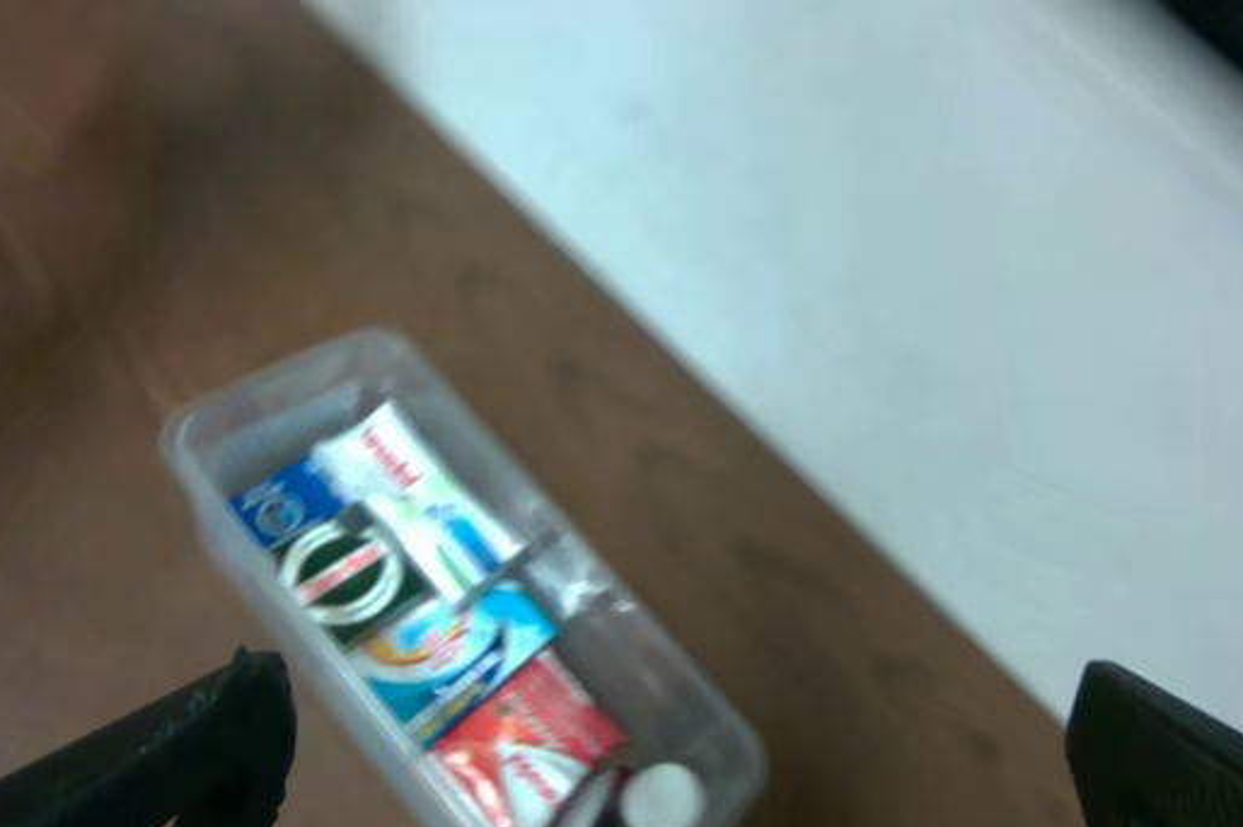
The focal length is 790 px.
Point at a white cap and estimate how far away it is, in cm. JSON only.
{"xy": [663, 794], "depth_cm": 35.2}
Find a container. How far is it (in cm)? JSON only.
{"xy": [247, 431], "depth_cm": 40.2}
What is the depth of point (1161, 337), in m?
0.447
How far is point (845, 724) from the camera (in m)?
0.544
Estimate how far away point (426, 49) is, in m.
0.667
